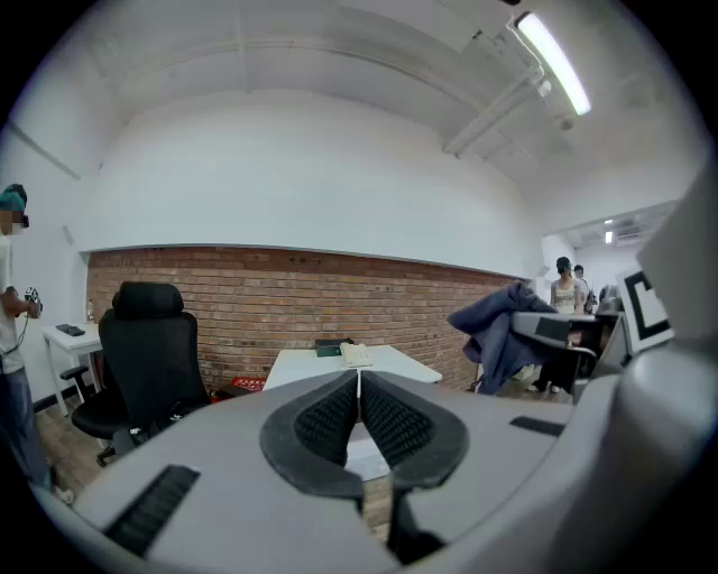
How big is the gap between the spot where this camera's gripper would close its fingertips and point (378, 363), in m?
0.934

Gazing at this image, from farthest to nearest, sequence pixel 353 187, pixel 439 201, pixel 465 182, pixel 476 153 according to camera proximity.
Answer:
pixel 476 153 > pixel 465 182 > pixel 439 201 > pixel 353 187

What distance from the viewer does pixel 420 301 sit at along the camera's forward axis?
56.30 inches

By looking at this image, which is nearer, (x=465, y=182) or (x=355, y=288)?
(x=355, y=288)

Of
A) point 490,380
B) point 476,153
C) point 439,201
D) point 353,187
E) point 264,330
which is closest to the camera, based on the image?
point 490,380

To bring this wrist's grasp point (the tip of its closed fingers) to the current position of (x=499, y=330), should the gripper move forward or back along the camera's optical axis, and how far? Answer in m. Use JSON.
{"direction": "forward", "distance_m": 0.056}

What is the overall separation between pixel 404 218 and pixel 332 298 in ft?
2.775

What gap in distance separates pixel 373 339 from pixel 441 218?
122.8cm

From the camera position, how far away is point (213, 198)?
860 millimetres

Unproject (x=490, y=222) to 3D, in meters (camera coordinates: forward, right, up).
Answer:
(1.648, 1.576, 0.776)

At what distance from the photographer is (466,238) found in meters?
1.480

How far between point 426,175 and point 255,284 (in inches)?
68.93

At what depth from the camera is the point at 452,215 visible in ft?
4.731

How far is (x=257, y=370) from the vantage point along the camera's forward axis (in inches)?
40.19

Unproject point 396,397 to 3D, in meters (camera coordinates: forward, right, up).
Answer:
(0.072, 0.018, -0.053)

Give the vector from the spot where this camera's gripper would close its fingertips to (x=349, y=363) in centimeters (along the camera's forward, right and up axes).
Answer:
(74.5, -5.7, -35.4)

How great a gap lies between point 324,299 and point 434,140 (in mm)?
2112

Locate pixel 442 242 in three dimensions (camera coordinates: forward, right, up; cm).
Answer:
(137.6, 73.8, 39.4)

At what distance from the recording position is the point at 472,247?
4.938 ft

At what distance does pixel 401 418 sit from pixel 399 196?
1.484m

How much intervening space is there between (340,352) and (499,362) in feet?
3.255

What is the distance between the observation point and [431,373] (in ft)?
2.673

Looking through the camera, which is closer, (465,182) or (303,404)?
(303,404)

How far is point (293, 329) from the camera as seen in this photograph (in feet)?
3.666

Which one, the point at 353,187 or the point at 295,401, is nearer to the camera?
the point at 295,401

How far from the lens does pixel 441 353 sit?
1478 mm

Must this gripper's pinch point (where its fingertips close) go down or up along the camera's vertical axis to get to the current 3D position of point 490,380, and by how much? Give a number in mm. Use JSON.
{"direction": "down", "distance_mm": 59}
